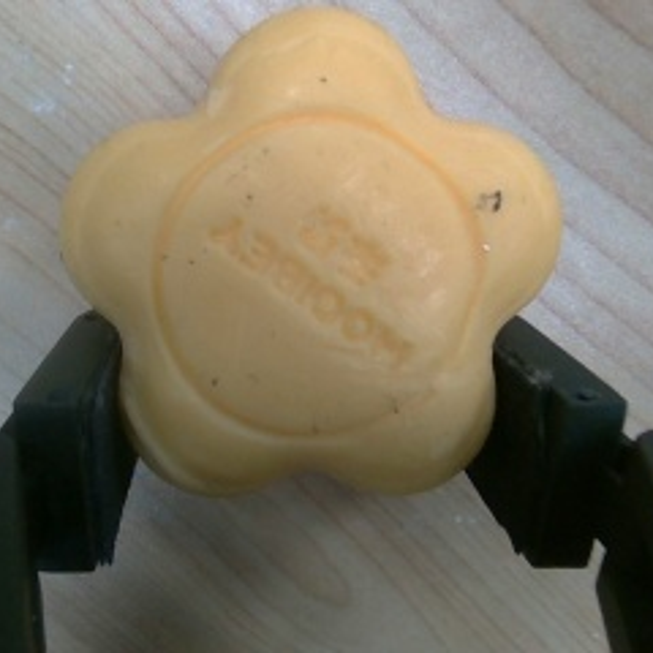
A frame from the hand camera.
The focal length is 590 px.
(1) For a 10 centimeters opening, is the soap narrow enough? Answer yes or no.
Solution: Yes
